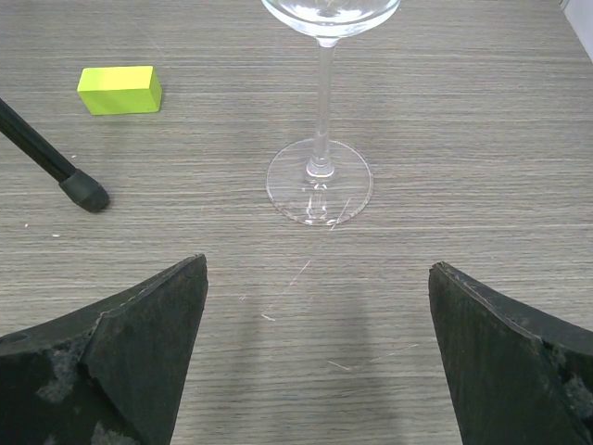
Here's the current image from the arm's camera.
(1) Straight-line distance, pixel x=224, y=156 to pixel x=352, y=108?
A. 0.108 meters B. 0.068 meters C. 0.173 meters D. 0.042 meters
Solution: A.
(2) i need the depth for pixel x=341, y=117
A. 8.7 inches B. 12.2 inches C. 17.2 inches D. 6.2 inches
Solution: B.
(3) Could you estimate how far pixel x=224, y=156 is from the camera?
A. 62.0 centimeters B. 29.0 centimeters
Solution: B.
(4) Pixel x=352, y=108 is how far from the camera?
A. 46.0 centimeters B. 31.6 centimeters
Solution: B.
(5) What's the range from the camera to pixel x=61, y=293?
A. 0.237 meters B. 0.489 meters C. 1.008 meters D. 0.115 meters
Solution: A.
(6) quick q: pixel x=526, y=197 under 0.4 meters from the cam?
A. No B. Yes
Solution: B.
